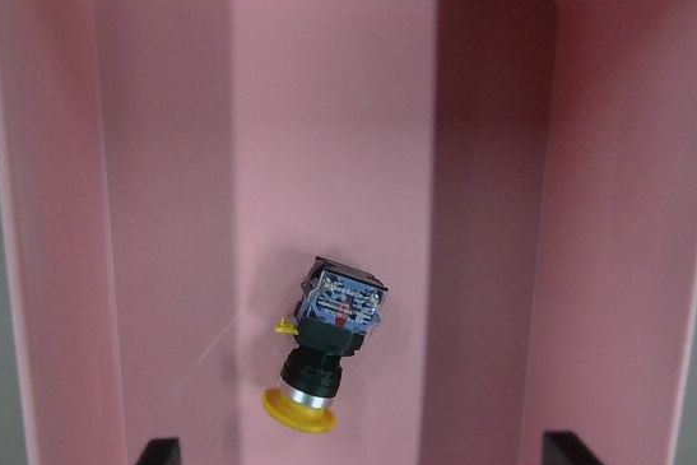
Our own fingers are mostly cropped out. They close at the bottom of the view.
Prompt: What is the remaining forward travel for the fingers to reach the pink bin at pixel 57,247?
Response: 64 mm.

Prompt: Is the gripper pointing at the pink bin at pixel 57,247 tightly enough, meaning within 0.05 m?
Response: No.

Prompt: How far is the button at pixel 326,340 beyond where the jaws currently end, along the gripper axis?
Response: 116 mm.

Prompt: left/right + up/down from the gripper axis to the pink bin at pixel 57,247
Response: 107 mm left, 48 mm up.

